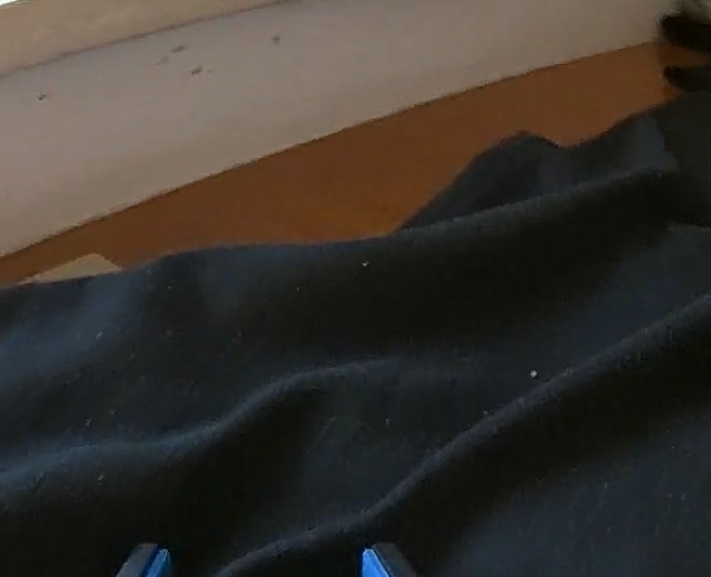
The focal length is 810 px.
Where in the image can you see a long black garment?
[467, 393]

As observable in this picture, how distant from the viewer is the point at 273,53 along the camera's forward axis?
1.343 feet

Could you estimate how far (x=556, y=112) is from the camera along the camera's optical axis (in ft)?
1.601

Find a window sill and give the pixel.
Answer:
[34, 14]

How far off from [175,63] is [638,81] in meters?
0.349

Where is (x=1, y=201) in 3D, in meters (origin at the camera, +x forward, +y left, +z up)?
(0.331, 0.154, 0.041)

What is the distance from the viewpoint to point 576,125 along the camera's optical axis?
0.468 metres

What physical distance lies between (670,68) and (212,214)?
15.26 inches

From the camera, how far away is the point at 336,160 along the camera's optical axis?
418 millimetres

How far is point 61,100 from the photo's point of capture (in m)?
0.337

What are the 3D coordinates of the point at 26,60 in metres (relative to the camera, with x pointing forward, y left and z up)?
(0.279, 0.121, 0.089)

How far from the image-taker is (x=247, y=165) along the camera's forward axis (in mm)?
419

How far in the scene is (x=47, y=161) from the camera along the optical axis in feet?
1.120

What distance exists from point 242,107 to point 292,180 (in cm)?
4.8

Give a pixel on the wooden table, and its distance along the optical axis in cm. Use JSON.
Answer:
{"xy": [305, 176], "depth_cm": 40.1}

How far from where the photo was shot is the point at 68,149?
34.7 cm
